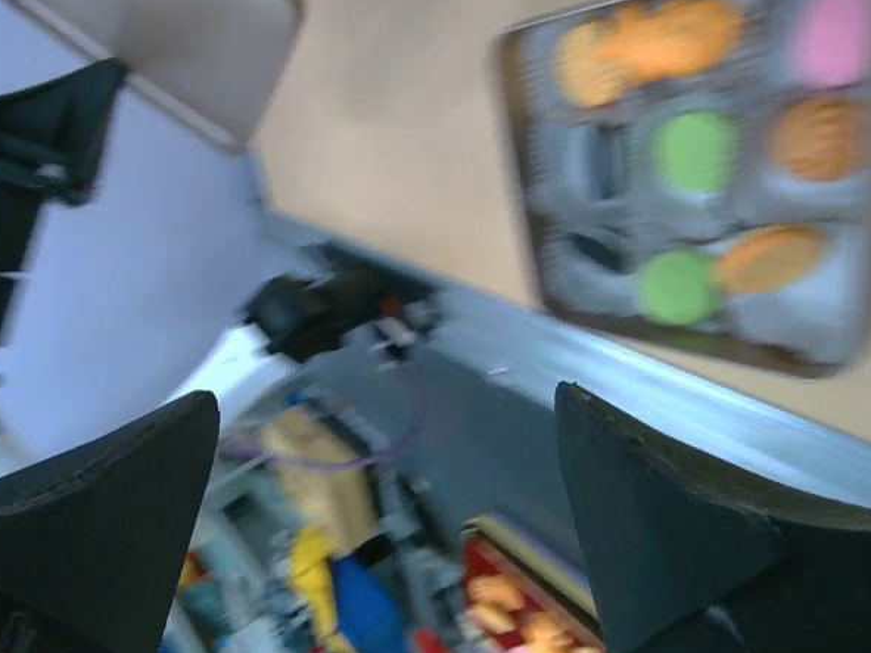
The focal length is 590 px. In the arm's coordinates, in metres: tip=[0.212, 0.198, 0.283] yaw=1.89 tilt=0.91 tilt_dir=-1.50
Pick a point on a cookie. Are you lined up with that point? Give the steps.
Cookie: pixel (820, 133)
Spot straight below the gripper: (800, 153)
Gap right in the image ≈ 0.003 m
Gap up in the image ≈ 0.010 m
Image right, in the arm's axes = (cos(yaw), sin(yaw)) = (cos(1.89), sin(1.89)) = (-0.314, 0.949)
Image up, in the arm's axes = (-sin(yaw), cos(yaw)) = (-0.949, -0.314)
Move = gap right · image right + gap up · image up = 0.003 · (-0.314, 0.949) + 0.010 · (-0.949, -0.314) = (-0.010, 0.000) m
New position = tip + move = (0.212, 0.198) + (-0.010, 0.000) = (0.202, 0.198) m
Distance to move = √((-0.010)² + 0.000²) = 0.010 m
Lined up (within 0.02 m)? 0.010 < 0.02, so yes
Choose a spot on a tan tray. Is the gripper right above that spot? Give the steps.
Tan tray: pixel (204, 33)
Spot straight below the gripper: (800, 153)
Gap right in the image ≈ -0.293 m
Gap up in the image ≈ 0.026 m
Image right, in the arm's axes = (cos(yaw), sin(yaw)) = (cos(1.89), sin(1.89)) = (-0.314, 0.949)
Image up, in the arm's axes = (-sin(yaw), cos(yaw)) = (-0.949, -0.314)
Move = gap right · image right + gap up · image up = -0.293 · (-0.314, 0.949) + 0.026 · (-0.949, -0.314) = (0.067, -0.286) m
New position = tip + move = (0.212, 0.198) + (0.067, -0.286) = (0.279, -0.088) m
Distance to move = √(0.067² + (-0.286)²) = 0.294 m
Lined up (within 0.02 m)? 0.294 ≥ 0.02, so no
